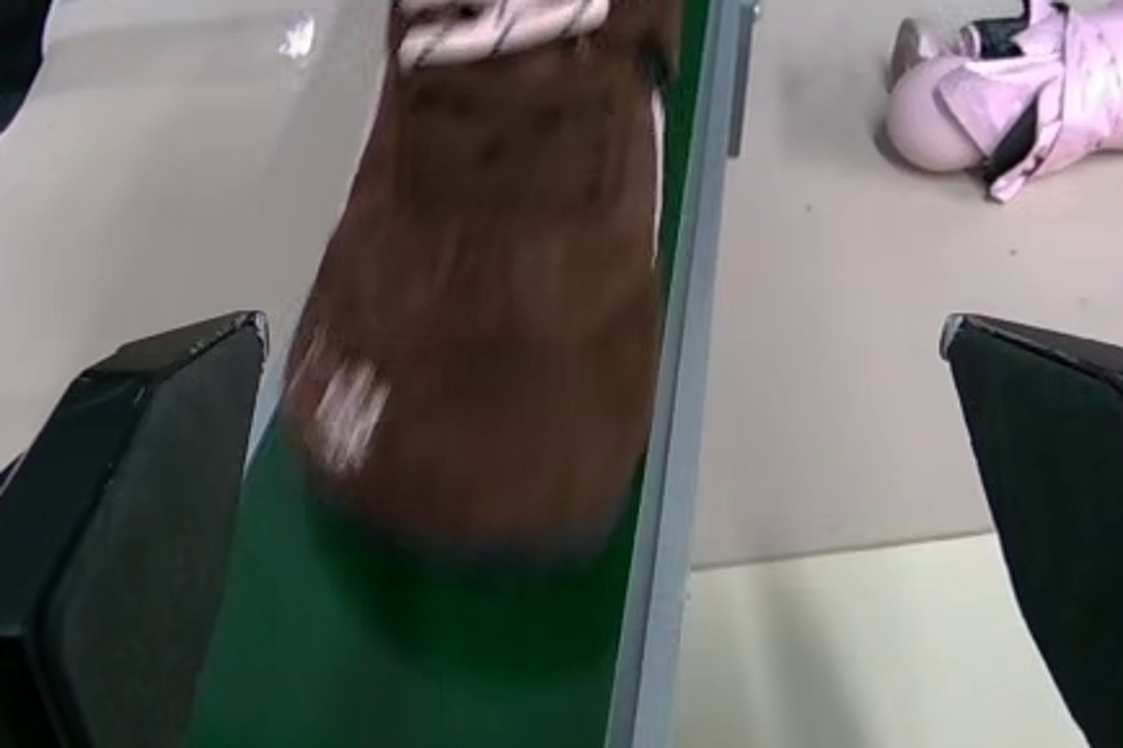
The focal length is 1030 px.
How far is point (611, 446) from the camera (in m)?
0.16
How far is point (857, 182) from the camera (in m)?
0.37
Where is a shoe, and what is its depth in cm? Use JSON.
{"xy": [482, 322], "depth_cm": 17.2}
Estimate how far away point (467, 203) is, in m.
0.19
